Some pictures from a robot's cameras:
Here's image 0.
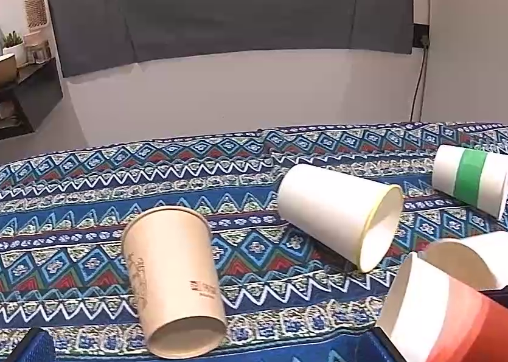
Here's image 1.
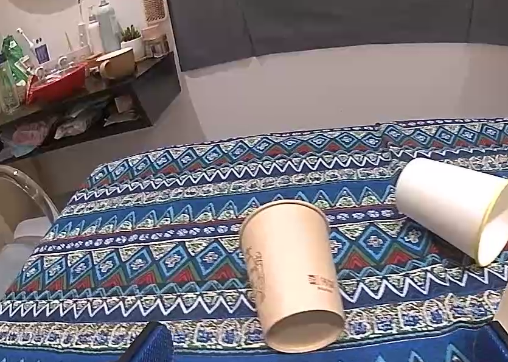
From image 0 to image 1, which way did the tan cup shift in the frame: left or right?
right
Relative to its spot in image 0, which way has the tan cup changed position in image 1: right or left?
right
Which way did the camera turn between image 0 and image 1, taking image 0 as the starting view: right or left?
left
